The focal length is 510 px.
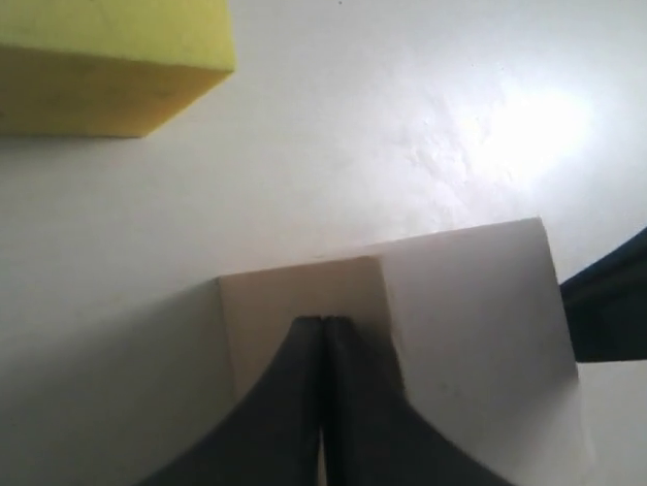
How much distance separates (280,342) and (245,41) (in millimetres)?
117

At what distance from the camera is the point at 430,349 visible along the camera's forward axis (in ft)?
0.379

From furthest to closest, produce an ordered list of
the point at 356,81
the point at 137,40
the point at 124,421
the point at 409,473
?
the point at 356,81
the point at 124,421
the point at 137,40
the point at 409,473

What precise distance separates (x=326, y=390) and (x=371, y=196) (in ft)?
0.450

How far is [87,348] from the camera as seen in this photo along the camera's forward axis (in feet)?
0.483

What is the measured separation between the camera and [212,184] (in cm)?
17.8

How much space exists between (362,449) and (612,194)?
0.405 m

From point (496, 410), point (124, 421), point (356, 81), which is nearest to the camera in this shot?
point (496, 410)

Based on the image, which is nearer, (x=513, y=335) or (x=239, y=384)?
(x=513, y=335)

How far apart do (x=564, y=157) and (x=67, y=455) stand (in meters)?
0.342

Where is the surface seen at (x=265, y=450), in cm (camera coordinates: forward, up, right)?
(6.7, -2.7, -0.7)

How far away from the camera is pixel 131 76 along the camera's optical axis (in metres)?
0.111

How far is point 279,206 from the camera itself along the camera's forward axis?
19.5cm

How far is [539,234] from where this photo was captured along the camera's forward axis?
0.158 meters

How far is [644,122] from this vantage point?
1.539 ft

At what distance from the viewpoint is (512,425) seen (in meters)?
0.131

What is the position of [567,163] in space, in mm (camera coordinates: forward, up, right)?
(358, 56, 171)

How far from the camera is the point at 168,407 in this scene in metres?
0.161

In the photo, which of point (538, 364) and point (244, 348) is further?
point (244, 348)

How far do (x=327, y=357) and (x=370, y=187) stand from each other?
5.43 inches

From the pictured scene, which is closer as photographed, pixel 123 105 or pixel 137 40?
pixel 137 40

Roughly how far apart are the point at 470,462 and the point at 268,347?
0.302ft

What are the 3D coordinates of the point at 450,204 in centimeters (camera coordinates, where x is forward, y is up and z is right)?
(26.6, 2.0, 6.7)
